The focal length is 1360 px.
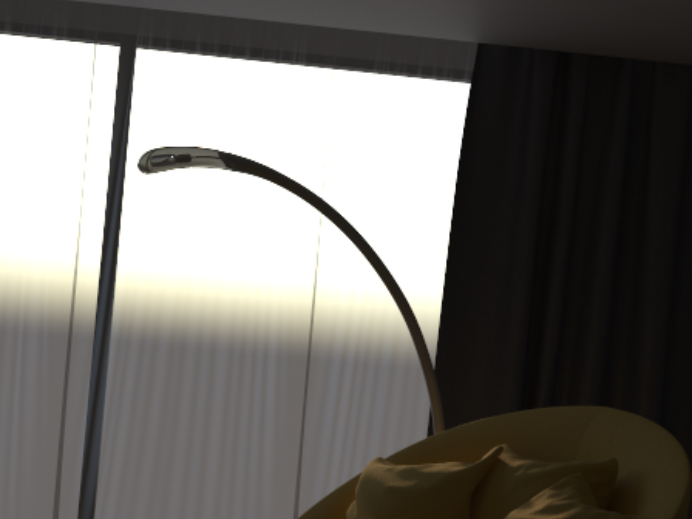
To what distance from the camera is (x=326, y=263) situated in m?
6.34

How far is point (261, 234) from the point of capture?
6382mm

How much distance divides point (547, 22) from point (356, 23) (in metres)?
0.84

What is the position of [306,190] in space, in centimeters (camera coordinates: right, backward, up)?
(-14, -501, 25)

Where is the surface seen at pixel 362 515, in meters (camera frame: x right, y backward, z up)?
(0.05, -4.49, -0.85)

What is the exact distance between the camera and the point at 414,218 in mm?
6329

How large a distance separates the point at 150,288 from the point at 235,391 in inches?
24.5

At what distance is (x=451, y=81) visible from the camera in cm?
644

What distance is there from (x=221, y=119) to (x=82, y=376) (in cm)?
135

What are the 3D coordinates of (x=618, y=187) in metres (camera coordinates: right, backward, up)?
(1.21, -5.99, 0.32)

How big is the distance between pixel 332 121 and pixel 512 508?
2.65m

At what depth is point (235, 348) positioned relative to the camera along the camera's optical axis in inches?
249

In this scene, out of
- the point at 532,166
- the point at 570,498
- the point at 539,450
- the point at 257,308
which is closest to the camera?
the point at 570,498

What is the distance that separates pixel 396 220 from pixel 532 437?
75.5 inches

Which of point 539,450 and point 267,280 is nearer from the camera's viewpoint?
point 539,450

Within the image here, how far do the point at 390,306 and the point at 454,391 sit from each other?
1.98 feet

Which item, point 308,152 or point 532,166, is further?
point 308,152

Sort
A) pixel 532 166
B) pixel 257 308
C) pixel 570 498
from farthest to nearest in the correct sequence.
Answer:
pixel 257 308 → pixel 532 166 → pixel 570 498

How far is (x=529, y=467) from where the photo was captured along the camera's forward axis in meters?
4.35

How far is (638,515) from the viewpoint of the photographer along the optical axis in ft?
13.2

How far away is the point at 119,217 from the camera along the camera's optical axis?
6.29 meters

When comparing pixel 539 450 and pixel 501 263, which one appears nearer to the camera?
pixel 539 450

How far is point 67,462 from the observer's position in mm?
6279
